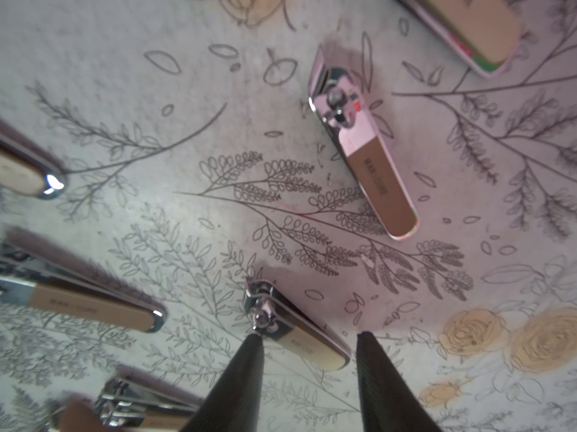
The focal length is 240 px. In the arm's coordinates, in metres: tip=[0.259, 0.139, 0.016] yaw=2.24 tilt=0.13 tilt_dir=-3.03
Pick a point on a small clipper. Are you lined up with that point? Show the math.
Small clipper: at (337, 104)
Where the gripper would land: (309, 347)
Offset right in the picture ≈ 0.006 m
Offset up in the picture ≈ 0.083 m
Picture right, in the arm's axes = (cos(yaw), sin(yaw)) = (cos(2.24), sin(2.24)) = (-0.620, 0.784)
Picture up, in the arm's axes = (-sin(yaw), cos(yaw)) = (-0.784, -0.620)
Move = offset right · picture right + offset up · picture up = 0.006 · (-0.620, 0.784) + 0.083 · (-0.784, -0.620) = (-0.069, -0.047) m
Target = tip + move = (0.259, 0.139) + (-0.069, -0.047) = (0.190, 0.092) m
Distance to move = √((-0.069)² + (-0.047)²) = 0.083 m
Lined up (within 0.02 m)? 0.083 ≥ 0.02, so no
